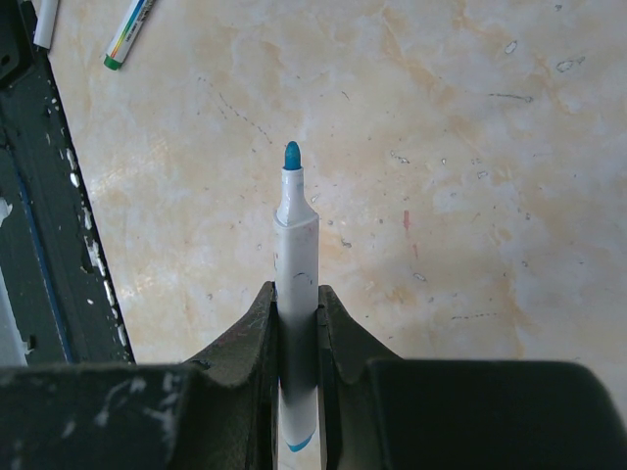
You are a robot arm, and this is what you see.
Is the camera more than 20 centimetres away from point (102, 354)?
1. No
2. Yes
2
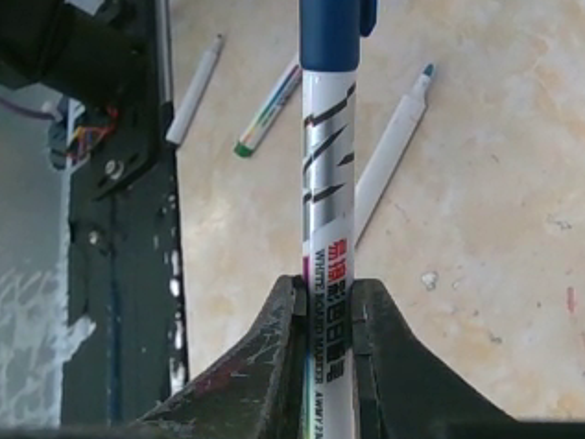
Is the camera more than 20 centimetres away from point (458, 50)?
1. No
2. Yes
2
